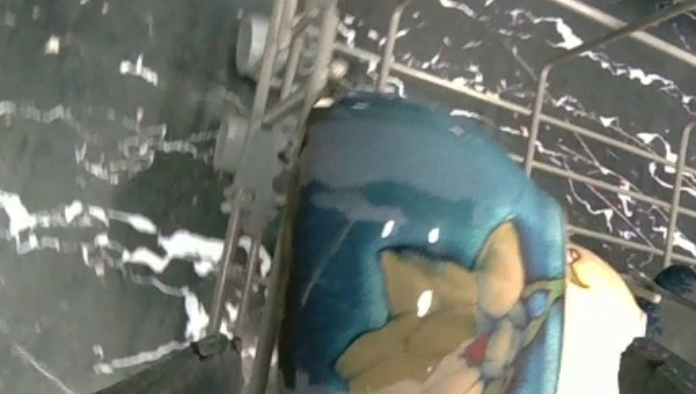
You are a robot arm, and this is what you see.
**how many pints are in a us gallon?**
8 pints

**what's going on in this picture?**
a gripper's camera is looking down at a shiny blue piece with a painted flower, sitting in a wire rack with a cream-colored item beside it, over a black surface with white veins.

**how far away is the spot at x=295, y=297 from the camera in this shot
Report lengths in meters. Return JSON.**
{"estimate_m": 0.161}

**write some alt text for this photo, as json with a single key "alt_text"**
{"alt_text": "A glossy blue ceramic piece with a painted flower in a wire rack on a dark marbled surface"}

**What's the straight distance from the spot at x=123, y=259 over to the point located at x=422, y=303 in meters? Return JSON.**
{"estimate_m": 0.211}

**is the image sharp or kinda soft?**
it's a bit soft and grainy, with some blur on the white veins of the dark surface.

